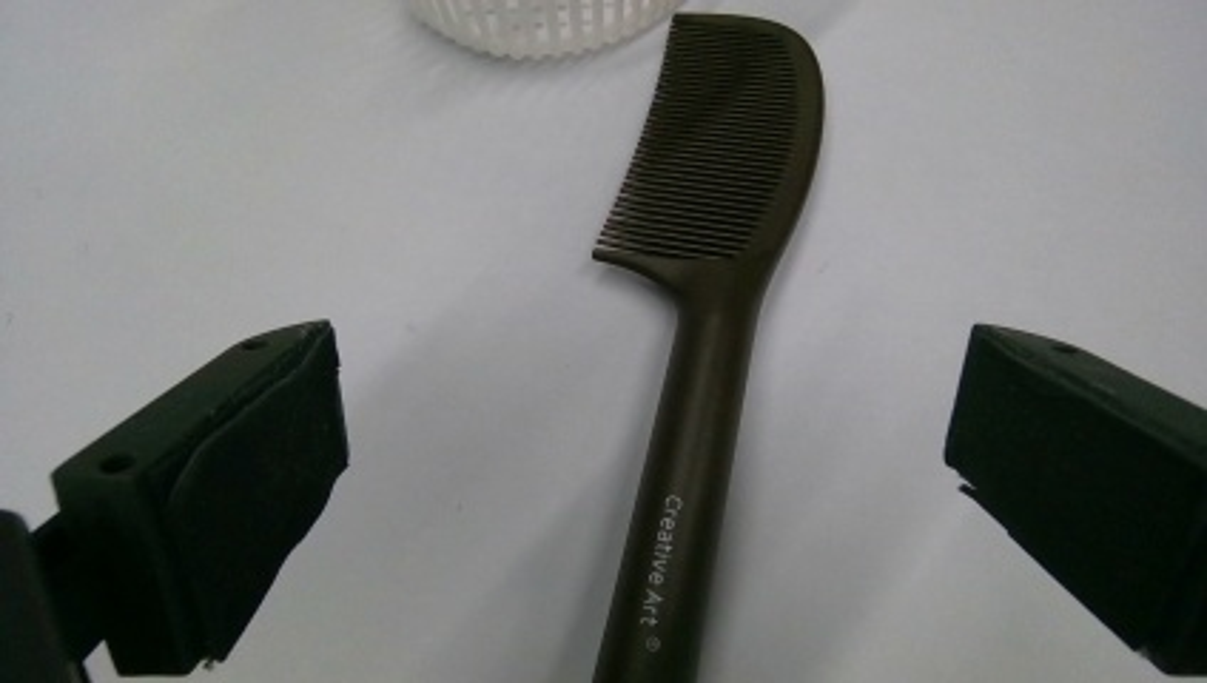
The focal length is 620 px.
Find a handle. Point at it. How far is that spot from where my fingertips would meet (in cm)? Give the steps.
Where the fingertips would meet: at (659, 352), depth: about 11.2 cm
Handle: at (659, 599), depth: about 11.7 cm
Ahead = object depth - fingertip depth = 11.7 - 11.2 = 0.5 cm
Right of the fingertips: about 0.1 cm
Down from the fingertips: about 4.7 cm
Straight-line distance = sqrt(ahead^2 + right^2 + down^2) = sqrt(0.5^2 + 0.1^2 + 4.7^2) = 4.7 cm
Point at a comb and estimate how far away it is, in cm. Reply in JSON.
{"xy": [707, 212], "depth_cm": 16.7}
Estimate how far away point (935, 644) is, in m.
0.127
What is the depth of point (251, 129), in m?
0.194
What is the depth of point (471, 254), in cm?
17.2
